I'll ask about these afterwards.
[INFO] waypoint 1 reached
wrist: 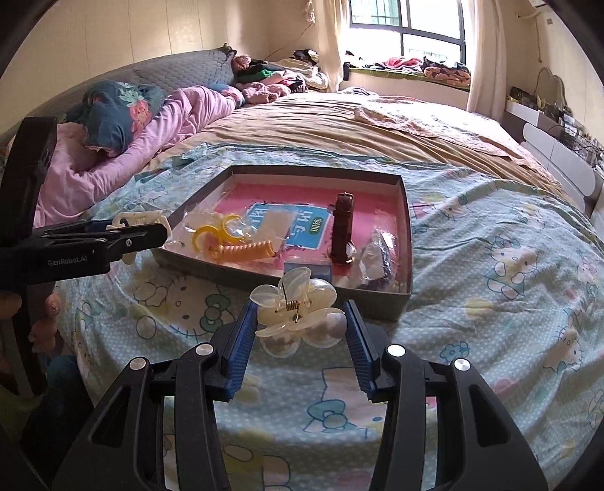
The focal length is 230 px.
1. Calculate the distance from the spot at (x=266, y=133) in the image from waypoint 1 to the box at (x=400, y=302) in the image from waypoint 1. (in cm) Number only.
68.3
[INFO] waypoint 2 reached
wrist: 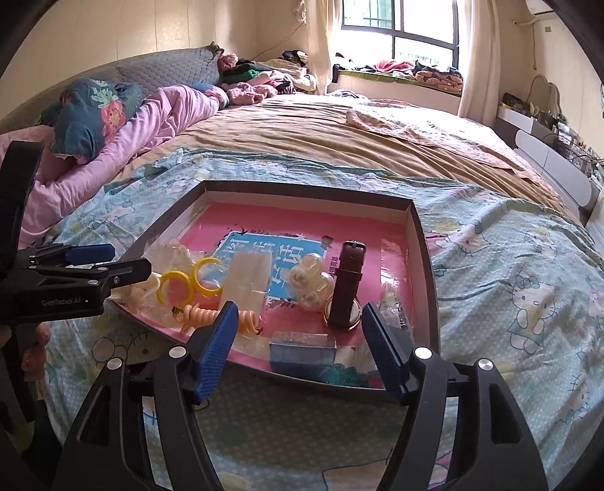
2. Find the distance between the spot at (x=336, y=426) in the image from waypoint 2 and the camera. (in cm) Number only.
12.4
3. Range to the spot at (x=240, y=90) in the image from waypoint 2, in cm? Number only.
134.5
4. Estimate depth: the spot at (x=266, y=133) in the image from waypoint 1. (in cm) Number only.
68.1
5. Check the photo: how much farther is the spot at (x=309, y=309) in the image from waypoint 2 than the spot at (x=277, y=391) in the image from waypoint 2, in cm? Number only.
4.4
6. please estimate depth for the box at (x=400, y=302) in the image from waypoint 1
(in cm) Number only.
17.4
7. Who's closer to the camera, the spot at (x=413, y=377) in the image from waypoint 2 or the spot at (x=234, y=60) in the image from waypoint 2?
spot at (x=413, y=377) in the image from waypoint 2
